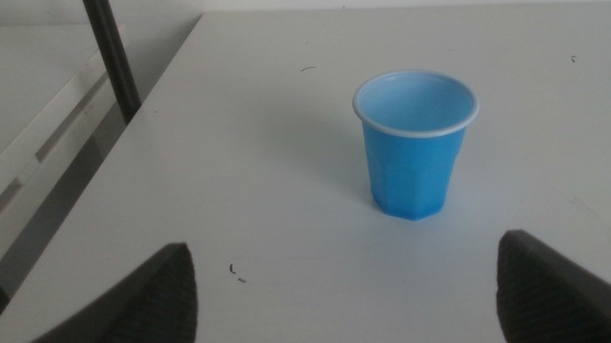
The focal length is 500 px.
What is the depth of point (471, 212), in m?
0.333
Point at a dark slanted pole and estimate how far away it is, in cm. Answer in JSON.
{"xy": [105, 30], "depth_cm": 42.5}
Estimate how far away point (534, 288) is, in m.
0.099
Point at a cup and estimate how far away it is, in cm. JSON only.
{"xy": [414, 146], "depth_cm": 28.2}
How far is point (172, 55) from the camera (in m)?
0.669
